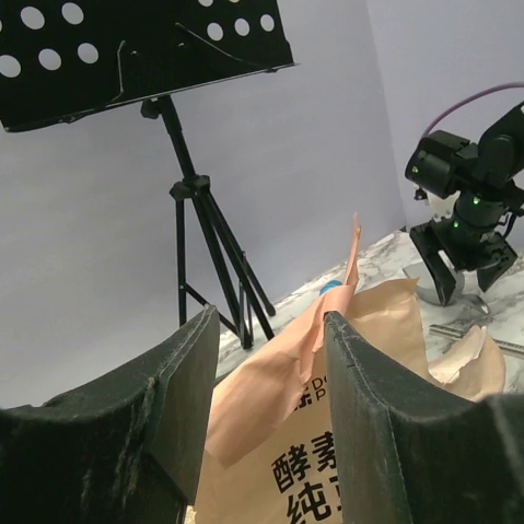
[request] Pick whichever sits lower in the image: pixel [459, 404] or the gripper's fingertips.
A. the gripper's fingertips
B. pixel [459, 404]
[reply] B
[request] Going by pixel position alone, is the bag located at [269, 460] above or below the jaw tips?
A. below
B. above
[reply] A
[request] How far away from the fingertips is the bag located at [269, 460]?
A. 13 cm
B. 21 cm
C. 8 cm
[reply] A
